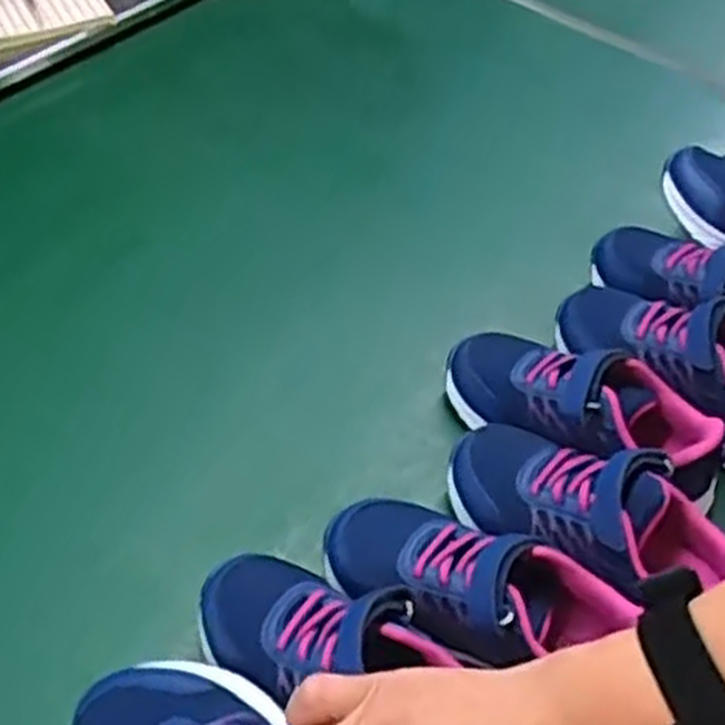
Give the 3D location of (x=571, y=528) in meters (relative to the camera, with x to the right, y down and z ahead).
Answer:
(0.108, 0.086, 0.506)

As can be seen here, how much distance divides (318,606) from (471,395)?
18.2cm

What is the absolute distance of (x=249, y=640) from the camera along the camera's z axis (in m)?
0.469

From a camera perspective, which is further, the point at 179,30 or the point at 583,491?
the point at 179,30

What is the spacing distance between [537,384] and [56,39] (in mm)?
554

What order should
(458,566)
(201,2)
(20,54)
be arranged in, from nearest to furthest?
1. (458,566)
2. (20,54)
3. (201,2)

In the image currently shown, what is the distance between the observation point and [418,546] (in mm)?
495

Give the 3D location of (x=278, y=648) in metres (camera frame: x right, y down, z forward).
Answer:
(-0.039, 0.134, 0.457)

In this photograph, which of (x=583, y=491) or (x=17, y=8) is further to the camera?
(x=17, y=8)

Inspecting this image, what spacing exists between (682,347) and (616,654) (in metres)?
0.295

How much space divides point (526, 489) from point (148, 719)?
0.745 feet

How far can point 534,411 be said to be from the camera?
0.565m

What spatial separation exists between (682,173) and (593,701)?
17.87 inches

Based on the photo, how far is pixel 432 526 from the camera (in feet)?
1.653

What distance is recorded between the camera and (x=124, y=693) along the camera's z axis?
0.432 m

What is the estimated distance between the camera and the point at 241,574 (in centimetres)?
49.9

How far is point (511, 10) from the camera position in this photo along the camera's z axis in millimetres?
977

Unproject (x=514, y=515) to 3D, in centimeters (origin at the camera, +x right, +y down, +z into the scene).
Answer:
(8.2, 8.2, 52.4)

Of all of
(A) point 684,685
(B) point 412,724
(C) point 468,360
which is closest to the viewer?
(A) point 684,685

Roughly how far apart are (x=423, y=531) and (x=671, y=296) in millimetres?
254

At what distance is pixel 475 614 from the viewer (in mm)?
466

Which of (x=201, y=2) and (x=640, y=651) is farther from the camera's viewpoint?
(x=201, y=2)

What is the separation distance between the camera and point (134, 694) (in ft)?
1.411
